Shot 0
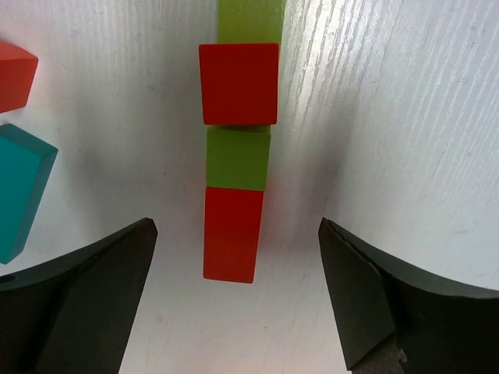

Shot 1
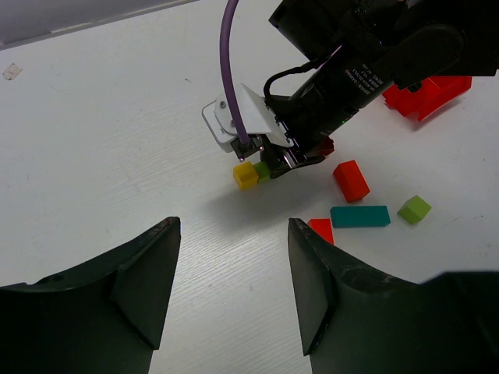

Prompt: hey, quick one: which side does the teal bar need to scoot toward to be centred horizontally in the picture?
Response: left

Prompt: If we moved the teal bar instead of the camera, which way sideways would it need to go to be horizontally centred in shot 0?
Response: right

